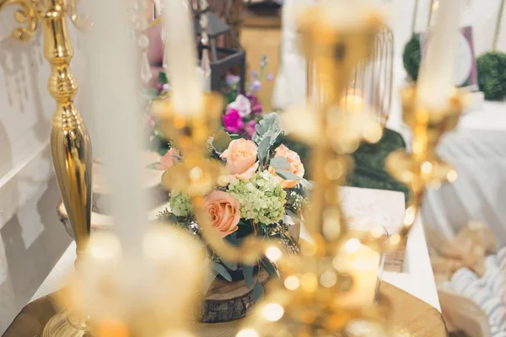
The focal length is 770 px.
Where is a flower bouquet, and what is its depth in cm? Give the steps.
Pixel: (246, 197)
Edge pixels: (226, 280), (266, 115)
Size in pixels = sqrt((266 - 226)**2 + (280 - 115)**2) = 170 px
True size ~ 24.7 cm
Depth = focal length * true size / size in pixels = 770 * 24.7 / 170 = 111.9 cm
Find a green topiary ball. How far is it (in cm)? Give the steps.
Pixel: (412, 56)
Edge pixels: (411, 78), (415, 33)
Size in pixels = sqrt((415 - 411)**2 + (78 - 33)**2) = 45 px
True size ~ 14.3 cm
Depth = focal length * true size / size in pixels = 770 * 14.3 / 45 = 244.7 cm
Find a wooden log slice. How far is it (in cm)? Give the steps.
Pixel: (102, 217)
Edge pixels: (60, 220), (169, 208)
Size in pixels = sqrt((169 - 60)**2 + (220 - 208)**2) = 110 px
True size ~ 19.7 cm
Depth = focal length * true size / size in pixels = 770 * 19.7 / 110 = 137.9 cm
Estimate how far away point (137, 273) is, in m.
0.632
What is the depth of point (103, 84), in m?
0.594
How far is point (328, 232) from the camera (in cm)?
82.3
